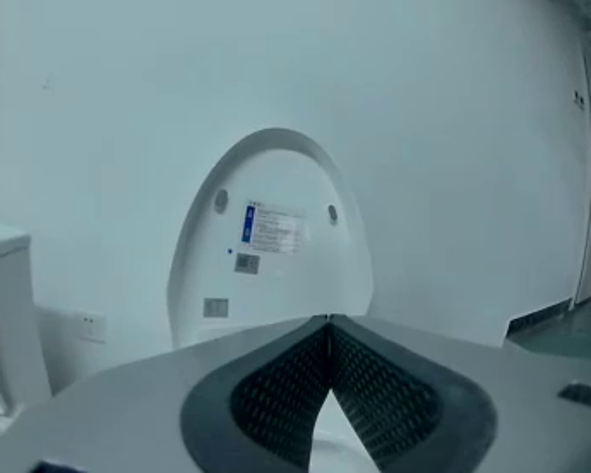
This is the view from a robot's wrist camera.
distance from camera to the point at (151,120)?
54.9 cm
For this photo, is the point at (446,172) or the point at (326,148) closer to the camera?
the point at (326,148)
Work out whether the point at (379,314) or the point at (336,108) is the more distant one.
the point at (379,314)
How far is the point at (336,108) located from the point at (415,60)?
36.3 cm
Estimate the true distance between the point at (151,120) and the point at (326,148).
45.0 cm
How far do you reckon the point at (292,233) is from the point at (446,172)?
57.5 cm
